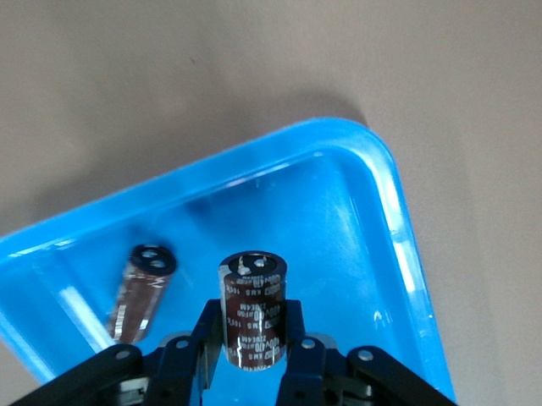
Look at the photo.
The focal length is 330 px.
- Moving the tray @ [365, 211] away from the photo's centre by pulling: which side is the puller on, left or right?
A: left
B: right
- B: right
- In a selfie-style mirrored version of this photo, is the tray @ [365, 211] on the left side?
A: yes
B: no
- A: yes
